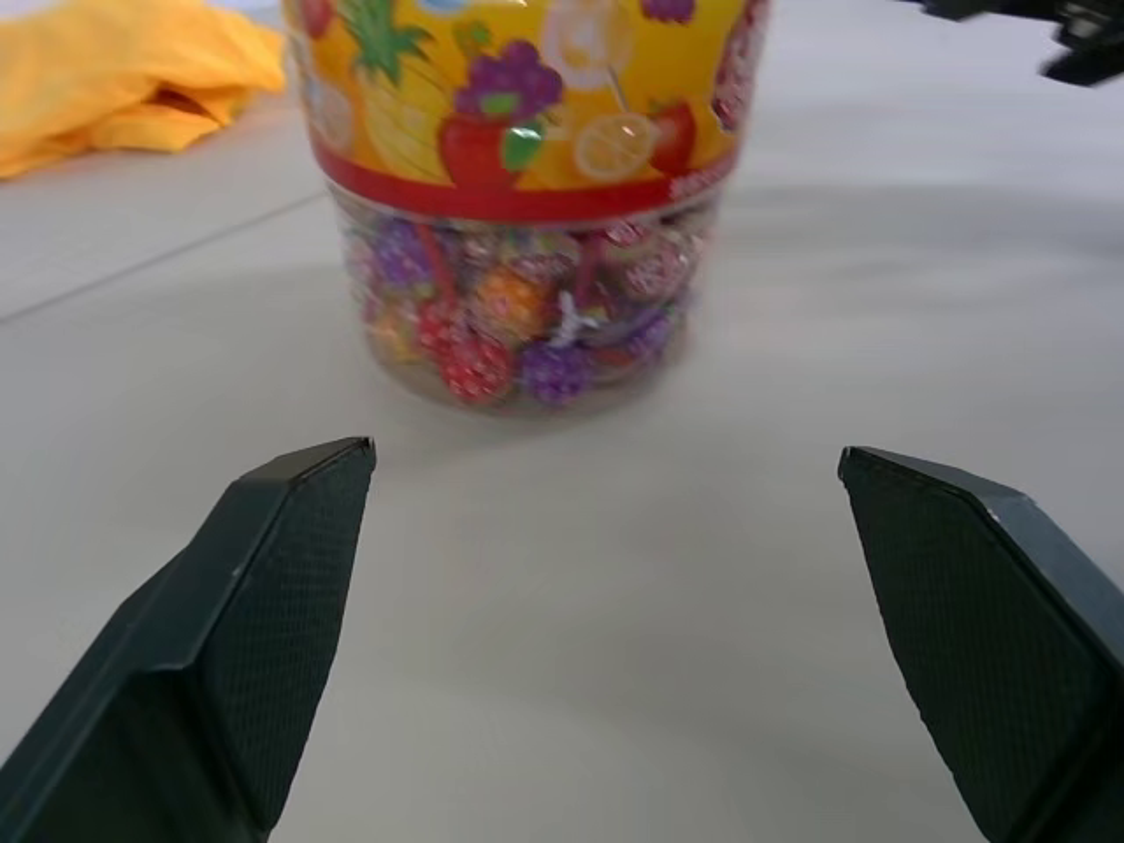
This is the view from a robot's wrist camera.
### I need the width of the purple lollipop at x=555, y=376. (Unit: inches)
It's about 0.8 in across.

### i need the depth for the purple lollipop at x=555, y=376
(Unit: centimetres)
It's roughly 21.2 cm from the lens.

